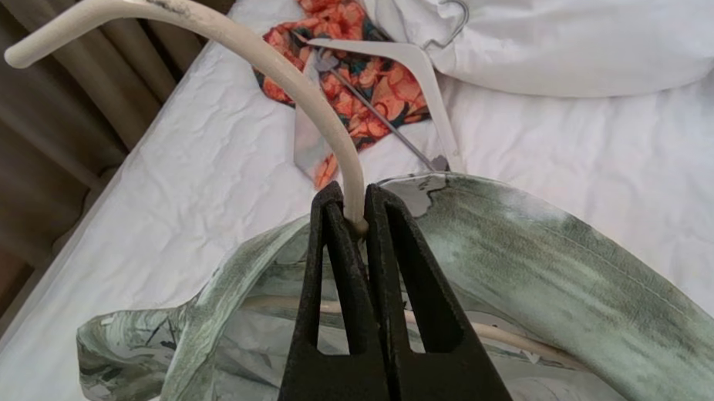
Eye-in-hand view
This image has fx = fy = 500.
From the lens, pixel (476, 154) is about 851 mm away.
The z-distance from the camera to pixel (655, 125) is 813 mm.
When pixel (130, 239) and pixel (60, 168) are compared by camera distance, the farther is pixel (60, 168).
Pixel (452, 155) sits 842 mm from the camera.
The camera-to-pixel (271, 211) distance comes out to 869 mm.
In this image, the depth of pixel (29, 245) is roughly 1702 mm.
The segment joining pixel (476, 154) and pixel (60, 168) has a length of 1528 mm.
